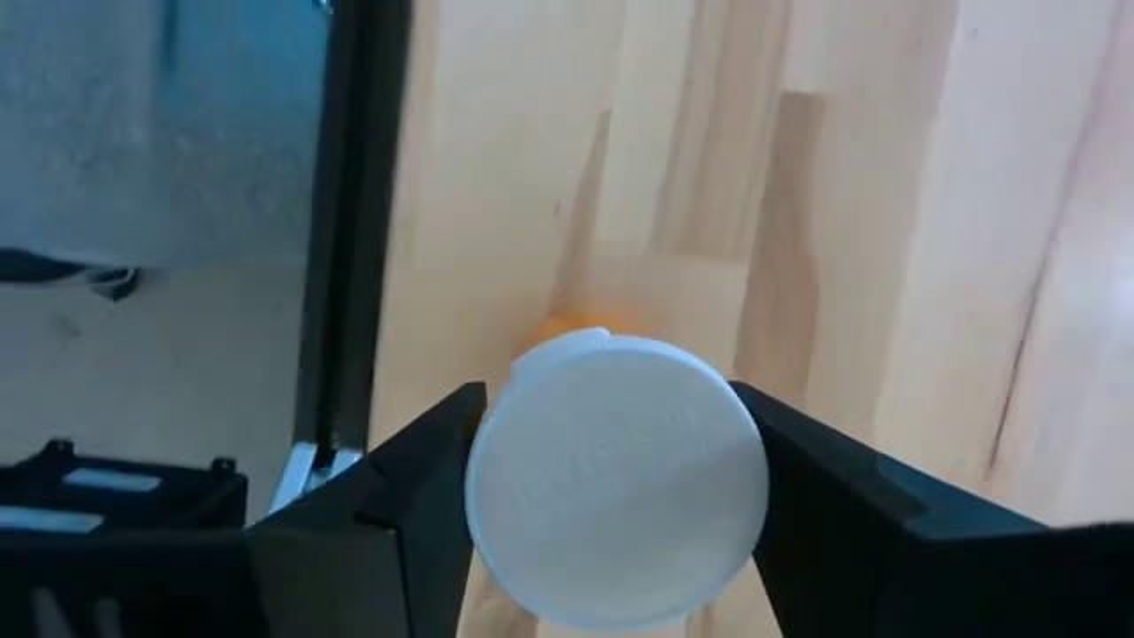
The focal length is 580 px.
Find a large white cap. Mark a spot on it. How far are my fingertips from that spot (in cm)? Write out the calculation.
Where the fingertips would meet: pixel (619, 418), depth ≈ 10.9 cm
Large white cap: pixel (615, 481), depth ≈ 8.0 cm
Ahead = object depth - fingertip depth = 8.0 - 10.9 = -2.9 cm
Right of the fingertips ≈ -0.3 cm
Down from the fingertips ≈ 0.4 cm
Straight-line distance = √(ahead² + right² + down²) = √((-2.9)² + (-0.3)² + 0.4²) = 2.9 cm
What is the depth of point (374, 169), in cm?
15.3
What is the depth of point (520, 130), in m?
0.15
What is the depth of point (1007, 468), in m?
0.17
